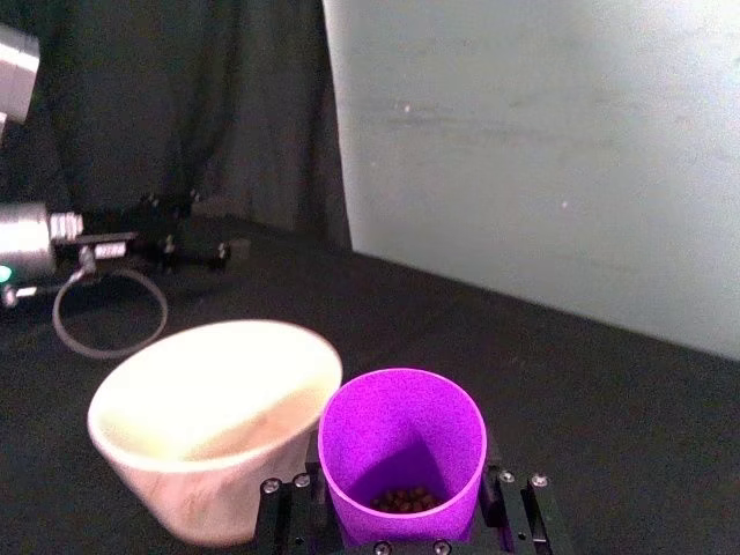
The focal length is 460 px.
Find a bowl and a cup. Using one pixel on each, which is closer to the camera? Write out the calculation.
Bowl: at (207, 411), depth: about 30.9 cm
Cup: at (401, 444), depth: about 17.1 cm
Depths: 17.1 < 30.9
Closer: cup
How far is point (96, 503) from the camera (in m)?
0.268
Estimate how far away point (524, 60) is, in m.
0.710
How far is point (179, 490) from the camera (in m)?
0.199
